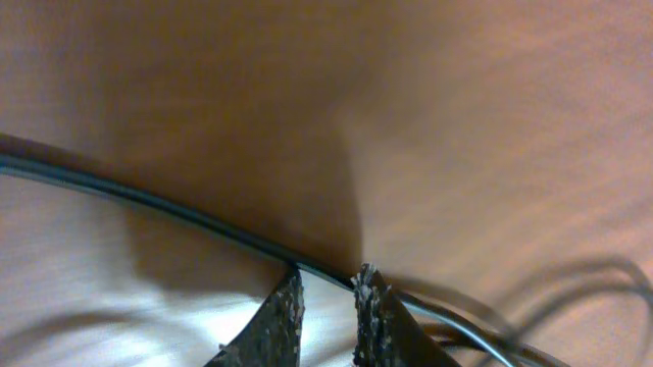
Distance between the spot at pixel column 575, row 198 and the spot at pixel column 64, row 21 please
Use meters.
It comes to 0.167 m.
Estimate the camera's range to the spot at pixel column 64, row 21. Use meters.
Its depth is about 0.068 m.
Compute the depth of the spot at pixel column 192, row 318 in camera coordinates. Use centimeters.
About 9.4 cm from the camera.
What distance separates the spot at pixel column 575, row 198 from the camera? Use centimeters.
Looks like 12.6 cm.
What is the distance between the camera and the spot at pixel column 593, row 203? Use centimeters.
I'd say 13.0 cm.
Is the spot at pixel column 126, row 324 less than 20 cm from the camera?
Yes
